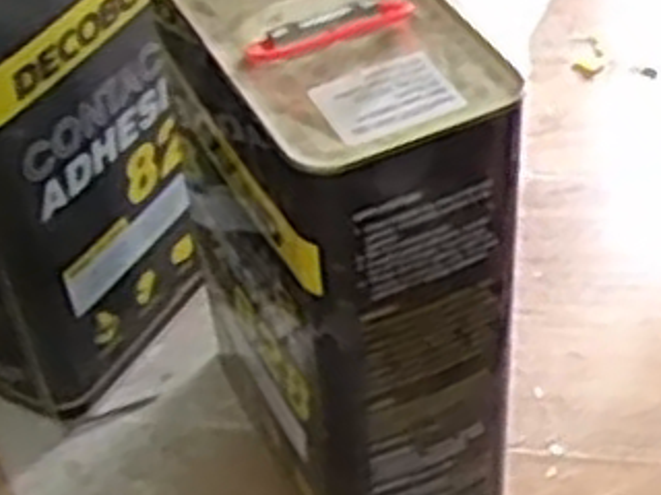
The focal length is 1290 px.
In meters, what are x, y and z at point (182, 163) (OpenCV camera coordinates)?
(-0.074, -0.042, 0.643)

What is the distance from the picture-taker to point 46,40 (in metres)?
0.53

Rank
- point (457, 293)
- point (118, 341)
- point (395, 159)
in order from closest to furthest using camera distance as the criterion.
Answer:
point (395, 159)
point (457, 293)
point (118, 341)

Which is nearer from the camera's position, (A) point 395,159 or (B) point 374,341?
(A) point 395,159

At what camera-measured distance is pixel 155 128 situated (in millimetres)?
617

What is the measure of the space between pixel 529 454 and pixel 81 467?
0.21 metres

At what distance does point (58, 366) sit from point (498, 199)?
268 mm

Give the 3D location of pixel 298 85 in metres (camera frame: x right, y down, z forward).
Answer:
(-0.011, -0.056, 0.442)

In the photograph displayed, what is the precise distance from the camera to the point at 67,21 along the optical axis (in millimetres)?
534

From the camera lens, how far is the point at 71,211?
1.896 feet

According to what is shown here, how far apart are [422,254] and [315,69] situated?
0.07m

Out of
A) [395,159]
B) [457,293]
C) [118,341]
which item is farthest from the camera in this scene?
[118,341]

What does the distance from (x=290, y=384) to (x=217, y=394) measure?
0.14 metres

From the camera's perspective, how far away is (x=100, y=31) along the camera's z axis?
1.824 feet

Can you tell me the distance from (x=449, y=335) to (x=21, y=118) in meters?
0.20

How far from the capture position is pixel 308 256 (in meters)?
0.43

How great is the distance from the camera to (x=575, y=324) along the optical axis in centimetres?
66.9

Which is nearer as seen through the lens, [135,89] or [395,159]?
[395,159]

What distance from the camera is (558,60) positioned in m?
0.84

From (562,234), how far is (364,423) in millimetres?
259

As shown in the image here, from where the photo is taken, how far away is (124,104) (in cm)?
58.9

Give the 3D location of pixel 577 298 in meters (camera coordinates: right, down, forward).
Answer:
(0.132, 0.027, 0.683)
